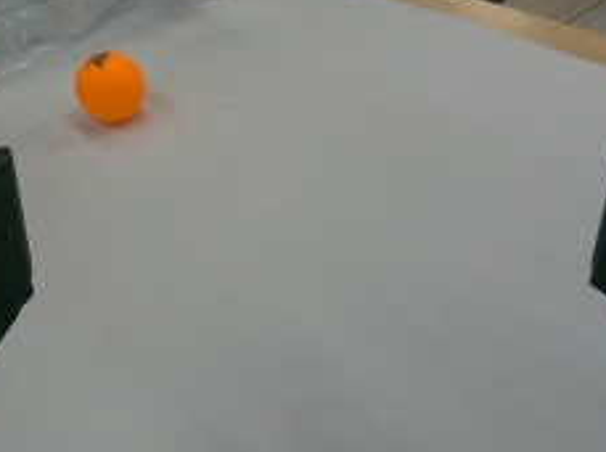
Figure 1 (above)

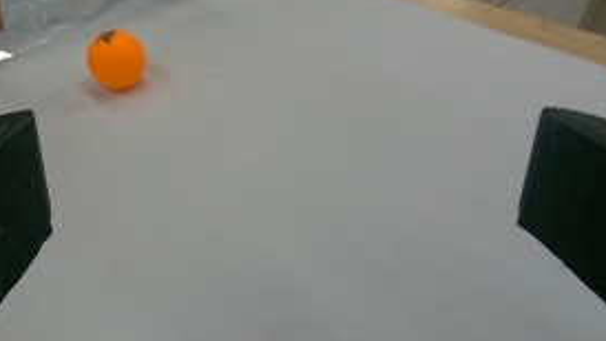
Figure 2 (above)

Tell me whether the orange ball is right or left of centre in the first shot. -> Left
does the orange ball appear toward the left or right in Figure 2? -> Left
